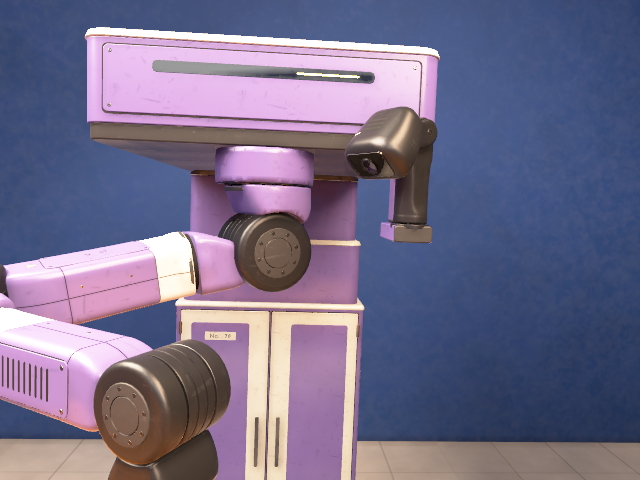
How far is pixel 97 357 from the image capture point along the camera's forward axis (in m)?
0.36

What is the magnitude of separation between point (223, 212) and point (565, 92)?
79.72 inches

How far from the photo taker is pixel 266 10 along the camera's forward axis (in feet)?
7.62

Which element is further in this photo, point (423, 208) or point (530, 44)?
point (530, 44)

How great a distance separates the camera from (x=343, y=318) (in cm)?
128.7

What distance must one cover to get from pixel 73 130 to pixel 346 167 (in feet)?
6.05

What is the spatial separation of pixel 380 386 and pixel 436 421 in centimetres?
35.8

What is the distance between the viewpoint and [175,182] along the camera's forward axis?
235.7 cm

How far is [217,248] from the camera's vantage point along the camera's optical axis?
2.197ft

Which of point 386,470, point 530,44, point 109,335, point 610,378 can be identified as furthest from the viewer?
point 610,378

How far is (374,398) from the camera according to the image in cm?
250.5

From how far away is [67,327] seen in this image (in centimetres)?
42.3

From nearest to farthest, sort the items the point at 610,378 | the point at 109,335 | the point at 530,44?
the point at 109,335 < the point at 530,44 < the point at 610,378

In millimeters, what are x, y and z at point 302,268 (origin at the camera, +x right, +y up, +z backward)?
(-26, -43, -721)

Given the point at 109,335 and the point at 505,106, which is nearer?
the point at 109,335

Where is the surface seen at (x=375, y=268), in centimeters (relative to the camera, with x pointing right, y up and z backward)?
(28.2, -14.5, -245.3)

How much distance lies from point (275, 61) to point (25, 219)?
215.7cm

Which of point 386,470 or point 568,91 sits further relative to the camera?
point 568,91

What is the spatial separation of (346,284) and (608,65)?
81.60 inches

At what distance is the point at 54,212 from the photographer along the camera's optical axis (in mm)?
2331

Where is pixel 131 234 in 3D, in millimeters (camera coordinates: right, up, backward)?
(-924, 27, -2362)

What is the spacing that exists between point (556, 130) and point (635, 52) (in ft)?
1.84

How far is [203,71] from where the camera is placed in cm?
65.2
